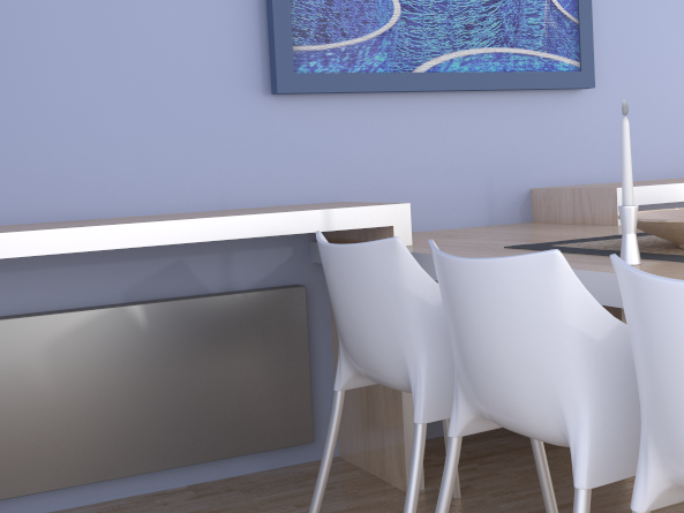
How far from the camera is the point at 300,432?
10.7 ft

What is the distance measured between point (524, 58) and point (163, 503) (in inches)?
75.2

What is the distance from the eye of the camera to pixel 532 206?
12.1 ft

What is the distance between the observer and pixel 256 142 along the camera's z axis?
10.6 feet

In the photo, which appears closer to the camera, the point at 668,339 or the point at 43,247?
the point at 668,339

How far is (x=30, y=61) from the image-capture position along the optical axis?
291cm

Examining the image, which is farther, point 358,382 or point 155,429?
point 155,429

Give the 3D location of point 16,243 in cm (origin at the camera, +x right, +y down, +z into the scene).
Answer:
(-78, -3, 248)

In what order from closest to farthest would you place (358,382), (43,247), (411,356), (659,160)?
(411,356), (43,247), (358,382), (659,160)

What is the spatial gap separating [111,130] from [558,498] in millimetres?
1665

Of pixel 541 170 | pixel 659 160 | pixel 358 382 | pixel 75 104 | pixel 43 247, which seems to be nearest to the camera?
pixel 43 247

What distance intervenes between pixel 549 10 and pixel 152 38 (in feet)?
4.69

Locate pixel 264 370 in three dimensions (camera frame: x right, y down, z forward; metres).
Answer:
(-0.24, 0.35, 3.19)

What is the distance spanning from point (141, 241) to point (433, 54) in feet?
4.27

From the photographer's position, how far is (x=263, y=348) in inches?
125

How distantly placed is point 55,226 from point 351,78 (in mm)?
1103

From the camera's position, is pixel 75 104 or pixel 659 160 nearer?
pixel 75 104

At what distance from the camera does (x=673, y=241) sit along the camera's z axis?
237 centimetres

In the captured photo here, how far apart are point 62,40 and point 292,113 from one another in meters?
0.74

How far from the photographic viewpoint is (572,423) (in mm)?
1835

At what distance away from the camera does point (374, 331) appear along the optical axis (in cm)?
241

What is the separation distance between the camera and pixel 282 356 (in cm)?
321

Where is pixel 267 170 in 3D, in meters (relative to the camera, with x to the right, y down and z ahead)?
(-0.24, -0.27, 3.24)
